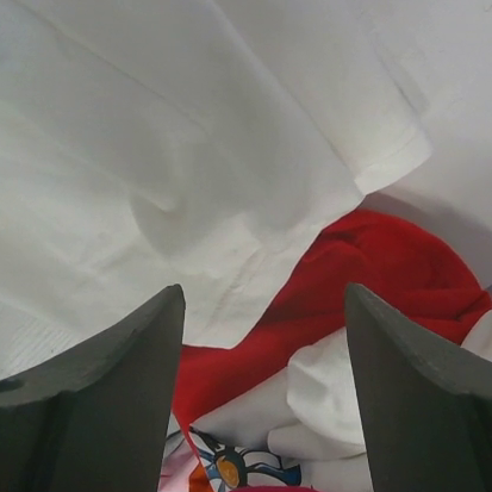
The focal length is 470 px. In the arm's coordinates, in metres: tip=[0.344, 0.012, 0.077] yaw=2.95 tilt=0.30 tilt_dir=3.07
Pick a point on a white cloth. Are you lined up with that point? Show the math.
White cloth: pixel (118, 123)
Spot straight below the gripper: (230, 204)
Error right in the picture ≈ -0.032 m
Error up in the picture ≈ 0.035 m
Picture right, in the arm's axes = (cos(yaw), sin(yaw)) = (cos(2.95), sin(2.95)) = (-0.982, 0.190)
Picture up, in the arm's axes = (-sin(yaw), cos(yaw)) = (-0.190, -0.982)
Move = error right × picture right + error up × picture up = -0.032 × (-0.982, 0.190) + 0.035 × (-0.190, -0.982) = (0.025, -0.040) m
Target = tip + move = (0.344, 0.012) + (0.025, -0.040) = (0.369, -0.028) m
Length of the move = √(0.025² + (-0.040)²) = 0.047 m
Lined up (within 0.02 m)? 0.047 ≥ 0.02, so no
